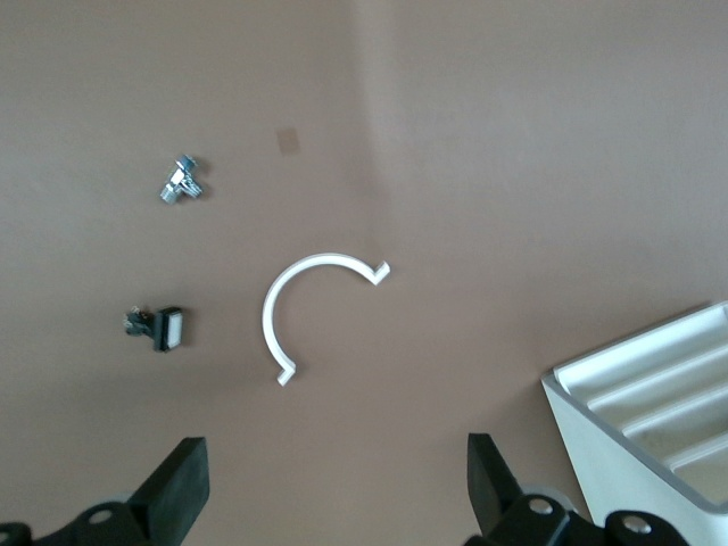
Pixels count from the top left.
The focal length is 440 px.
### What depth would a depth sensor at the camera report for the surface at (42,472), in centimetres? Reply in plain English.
The image puts the surface at (42,472) at a depth of 56.0 cm.

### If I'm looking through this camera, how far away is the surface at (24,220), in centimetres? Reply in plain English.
The surface at (24,220) sits 51.6 cm from the camera.

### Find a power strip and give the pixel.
This image doesn't seem to have a power strip in it.

